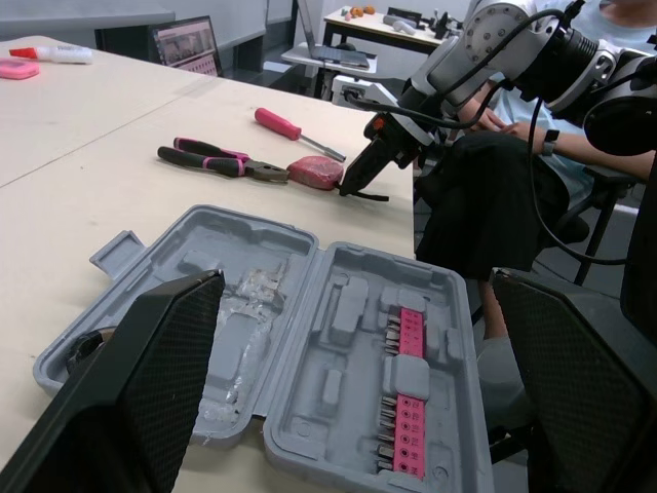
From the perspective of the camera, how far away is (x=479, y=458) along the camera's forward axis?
0.210m

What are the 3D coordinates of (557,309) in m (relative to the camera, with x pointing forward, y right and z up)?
(0.075, 0.044, -0.012)

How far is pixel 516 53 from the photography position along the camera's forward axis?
35.1 cm

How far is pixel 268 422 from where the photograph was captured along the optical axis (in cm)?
21.0

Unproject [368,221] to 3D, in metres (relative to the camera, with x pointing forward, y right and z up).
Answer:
(0.443, 0.046, 0.028)

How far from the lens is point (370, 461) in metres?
0.214

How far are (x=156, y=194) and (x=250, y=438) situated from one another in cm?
28.1

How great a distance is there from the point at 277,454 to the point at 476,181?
2.844ft

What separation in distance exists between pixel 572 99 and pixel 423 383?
28.8cm

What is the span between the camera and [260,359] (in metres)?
0.255

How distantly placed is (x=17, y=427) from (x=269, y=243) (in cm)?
21.0

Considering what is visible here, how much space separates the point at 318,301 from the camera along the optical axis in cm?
29.2

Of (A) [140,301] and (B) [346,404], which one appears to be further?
(B) [346,404]

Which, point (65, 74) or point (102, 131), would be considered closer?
point (102, 131)

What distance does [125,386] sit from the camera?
2.26 inches

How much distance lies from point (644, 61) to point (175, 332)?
0.416m

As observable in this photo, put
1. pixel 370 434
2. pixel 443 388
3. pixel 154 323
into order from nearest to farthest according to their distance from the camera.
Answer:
1. pixel 154 323
2. pixel 370 434
3. pixel 443 388

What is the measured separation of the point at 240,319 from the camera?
280 mm

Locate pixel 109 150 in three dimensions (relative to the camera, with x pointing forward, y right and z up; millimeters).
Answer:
(473, -255, 113)

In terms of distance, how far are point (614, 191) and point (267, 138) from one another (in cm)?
96.8

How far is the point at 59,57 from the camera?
2.303ft

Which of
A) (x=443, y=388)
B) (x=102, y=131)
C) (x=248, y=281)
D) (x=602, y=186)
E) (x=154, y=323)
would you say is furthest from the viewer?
(x=602, y=186)

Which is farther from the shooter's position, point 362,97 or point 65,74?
point 65,74
